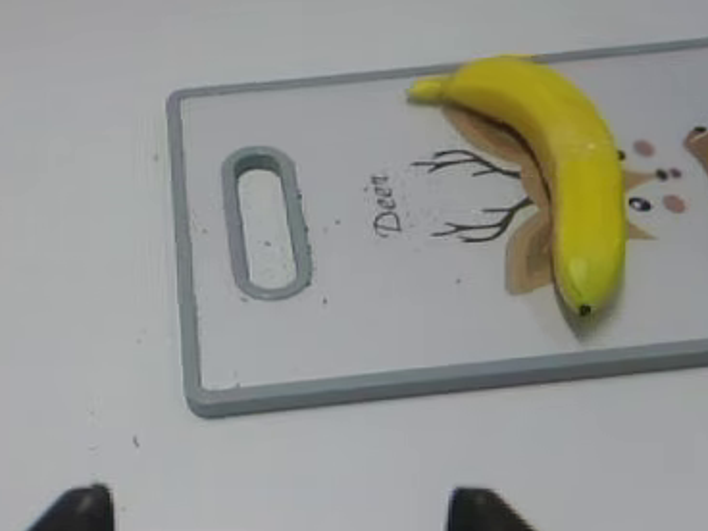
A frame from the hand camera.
Prompt: Check: point [399, 89] nearer than 44 centimetres to camera? Reply YES or NO.
Response: NO

Prompt: camera to point [87, 468] distance pls
No need to be exact. Write numbers in words.
Response: thirty-nine centimetres

Prompt: How much is the distance from point [449, 314] to point [293, 131]? No need to be exact. Write numbers in words.
Response: fifteen centimetres

Prompt: Distance of point [376, 428] relative to point [87, 468]? No need to be exact. Write numbers in words.
Response: thirteen centimetres

Prompt: Tell me how far it is between point [399, 89] and point [37, 329]. No need to be exact. Write numbers in words.
Response: twenty-five centimetres

Prompt: In this picture, how far from the camera is point [535, 485]? No need to be exact. Write numbers in words.
Response: forty centimetres

